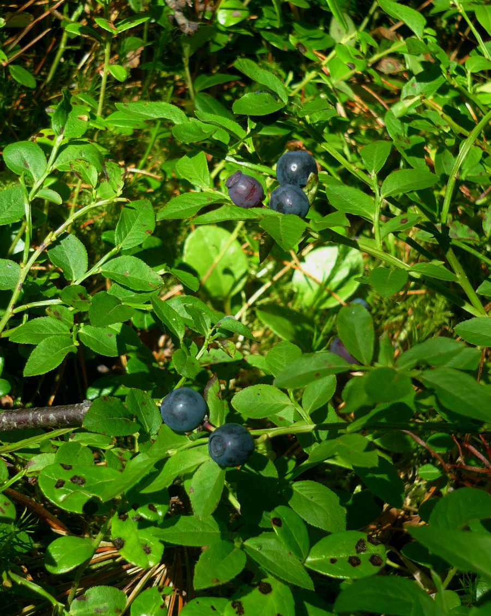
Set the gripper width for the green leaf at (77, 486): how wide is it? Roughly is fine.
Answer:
0.01 m.
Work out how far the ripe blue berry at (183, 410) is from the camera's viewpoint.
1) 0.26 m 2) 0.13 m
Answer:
2) 0.13 m
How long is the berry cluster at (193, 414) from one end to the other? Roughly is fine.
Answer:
0.02 m.
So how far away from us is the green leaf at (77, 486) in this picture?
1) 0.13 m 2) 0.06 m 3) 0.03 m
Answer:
1) 0.13 m
